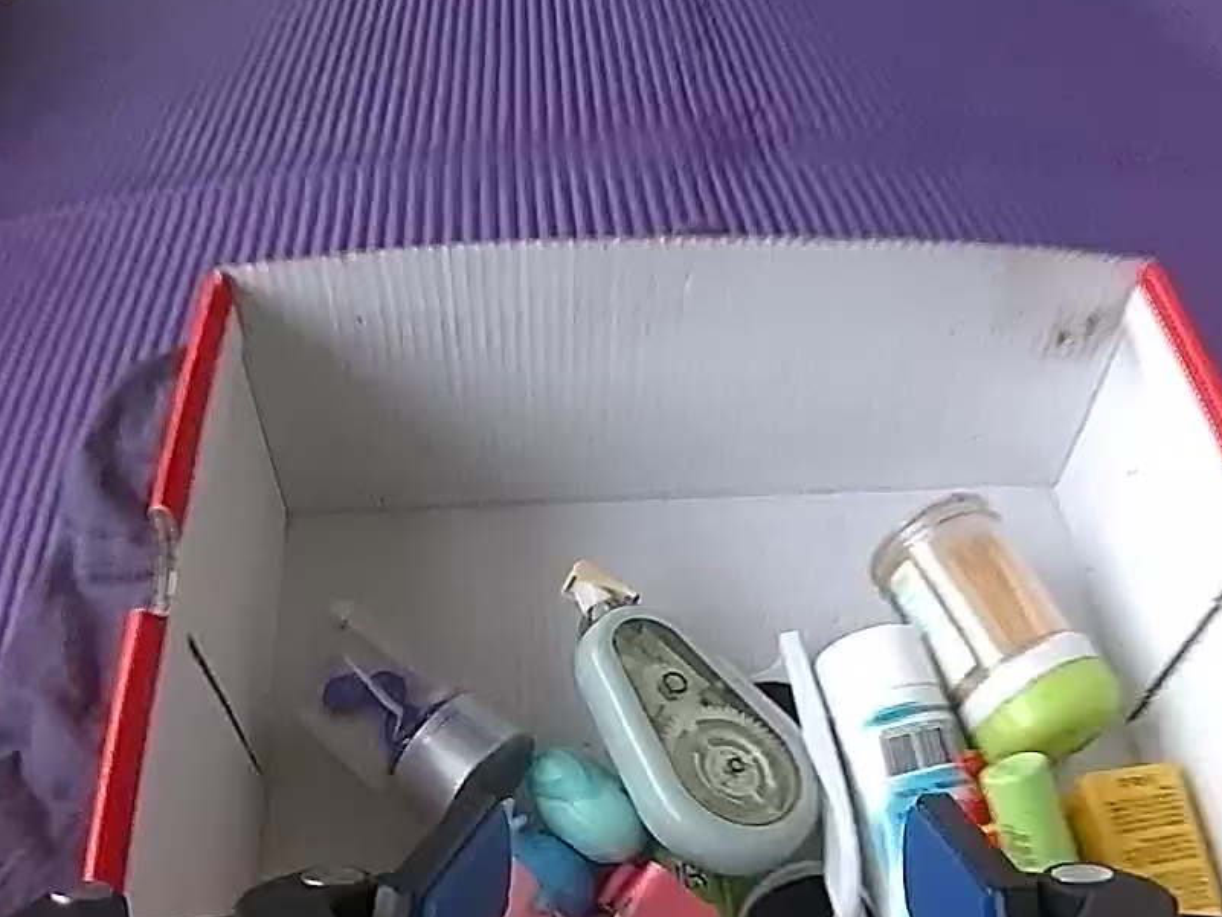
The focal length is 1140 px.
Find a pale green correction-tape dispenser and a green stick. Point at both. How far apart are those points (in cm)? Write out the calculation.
Pale green correction-tape dispenser: at (697, 734), depth ≈ 29.7 cm
Green stick: at (1027, 806), depth ≈ 26.8 cm
Offset in the image plane ≈ 8.2 cm
Depth offset = 29.7 - 26.8 = 2.9 cm
Distance = √(offset in the image plane² + depth offset²) = √(8.2² + 2.9²) = 8.7 cm
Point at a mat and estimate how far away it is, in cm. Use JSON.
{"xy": [720, 66], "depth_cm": 65.1}
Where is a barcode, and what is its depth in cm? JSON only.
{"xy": [919, 749], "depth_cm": 30.5}
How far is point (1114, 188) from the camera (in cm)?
58.3
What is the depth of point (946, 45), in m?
0.694
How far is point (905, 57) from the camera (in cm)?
67.4
